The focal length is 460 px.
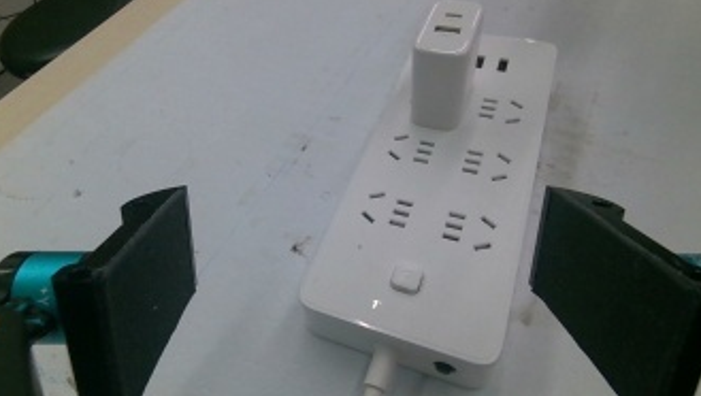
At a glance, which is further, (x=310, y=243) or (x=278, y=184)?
(x=278, y=184)

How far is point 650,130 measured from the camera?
285 millimetres

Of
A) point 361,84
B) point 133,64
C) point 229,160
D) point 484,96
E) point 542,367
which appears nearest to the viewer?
point 542,367

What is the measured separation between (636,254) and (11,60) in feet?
3.494

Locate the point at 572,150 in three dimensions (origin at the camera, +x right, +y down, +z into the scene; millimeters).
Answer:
(129, -28, 280)

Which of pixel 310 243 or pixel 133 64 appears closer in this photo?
pixel 310 243

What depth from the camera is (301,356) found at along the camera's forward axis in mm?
211

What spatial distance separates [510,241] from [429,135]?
2.98 inches

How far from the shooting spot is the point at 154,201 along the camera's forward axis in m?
0.093

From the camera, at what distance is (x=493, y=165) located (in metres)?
0.239

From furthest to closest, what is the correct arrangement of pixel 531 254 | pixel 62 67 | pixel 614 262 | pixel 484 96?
pixel 62 67 > pixel 484 96 > pixel 531 254 > pixel 614 262

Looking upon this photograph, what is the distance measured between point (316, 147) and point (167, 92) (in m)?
0.137

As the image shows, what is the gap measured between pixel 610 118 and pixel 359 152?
0.155 m

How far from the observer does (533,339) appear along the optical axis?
8.27 inches

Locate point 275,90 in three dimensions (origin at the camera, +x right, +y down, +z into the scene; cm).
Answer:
(-5.5, -7.8, 33.7)

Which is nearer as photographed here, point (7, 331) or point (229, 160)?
point (7, 331)

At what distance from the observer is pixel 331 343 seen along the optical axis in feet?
0.703

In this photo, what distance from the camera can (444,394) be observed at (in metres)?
0.197

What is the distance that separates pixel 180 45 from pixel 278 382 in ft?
0.983

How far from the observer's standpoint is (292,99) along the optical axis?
1.076 ft

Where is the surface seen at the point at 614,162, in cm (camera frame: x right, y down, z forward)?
(14.9, -2.0, 27.1)

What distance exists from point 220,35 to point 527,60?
0.805 feet

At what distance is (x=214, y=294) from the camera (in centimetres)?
23.4
